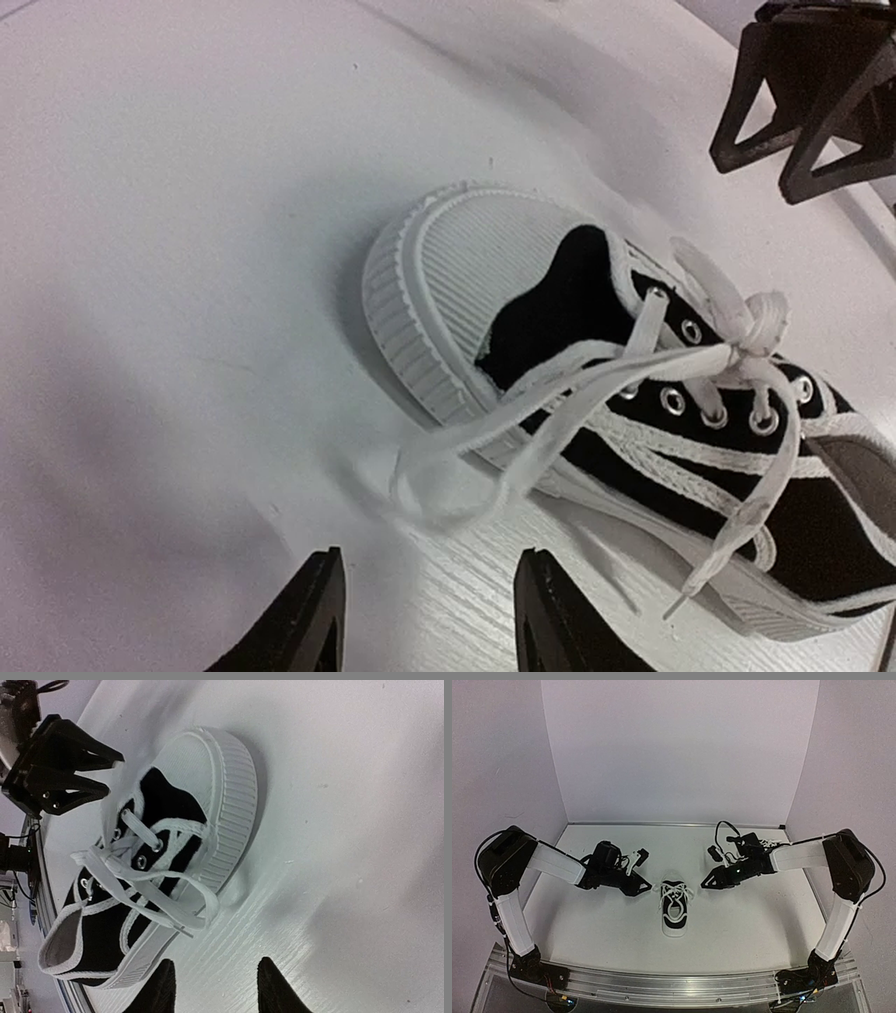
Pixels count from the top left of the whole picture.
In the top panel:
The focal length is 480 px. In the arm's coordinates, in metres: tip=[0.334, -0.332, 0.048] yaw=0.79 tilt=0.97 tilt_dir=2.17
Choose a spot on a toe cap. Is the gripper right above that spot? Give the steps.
Toe cap: at (454, 274)
Where the gripper would land: (399, 565)
Error right in the picture ≈ 0.005 m
Error up in the picture ≈ 0.077 m
Picture right, in the arm's axes = (cos(yaw), sin(yaw)) = (cos(0.79), sin(0.79)) = (0.704, 0.710)
Picture up, in the arm's axes = (-sin(yaw), cos(yaw)) = (-0.710, 0.704)
Move = error right × picture right + error up × picture up = 0.005 × (0.704, 0.710) + 0.077 × (-0.710, 0.704) = (-0.051, 0.058) m
Target = tip + move = (0.334, -0.332) + (-0.051, 0.058) = (0.283, -0.274) m
Length of the move = √((-0.051)² + 0.058²) = 0.077 m
Lined up (within 0.02 m)? 0.077 ≥ 0.02, so no
